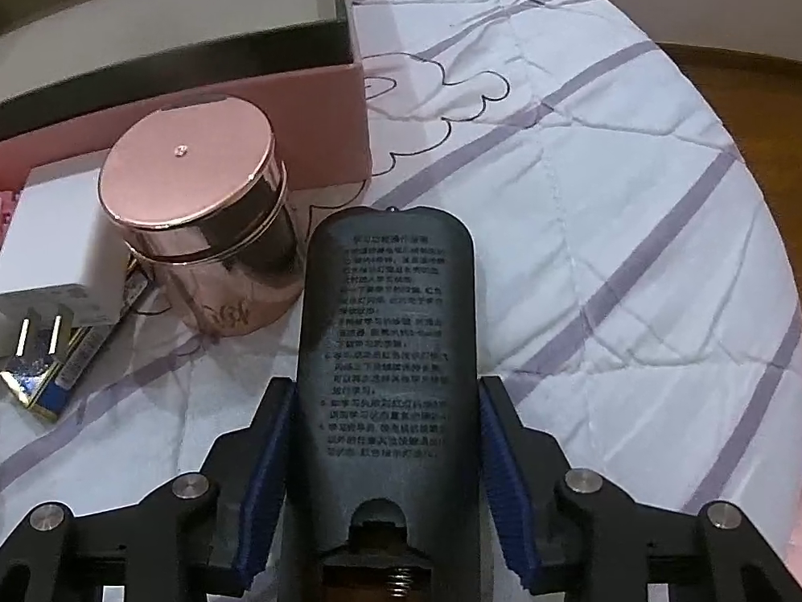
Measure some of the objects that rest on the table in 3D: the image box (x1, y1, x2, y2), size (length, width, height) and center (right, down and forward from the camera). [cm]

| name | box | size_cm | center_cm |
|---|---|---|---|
| rose gold jar | [98, 97, 303, 336] | [4.0, 4.0, 4.5] | [-4.6, -1.8, 11.6] |

